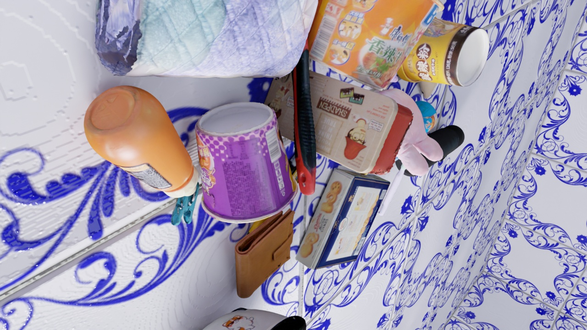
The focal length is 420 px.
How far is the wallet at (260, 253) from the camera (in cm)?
61.9
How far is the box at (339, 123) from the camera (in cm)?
49.9
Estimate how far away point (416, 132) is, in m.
0.693
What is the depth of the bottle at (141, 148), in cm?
39.6
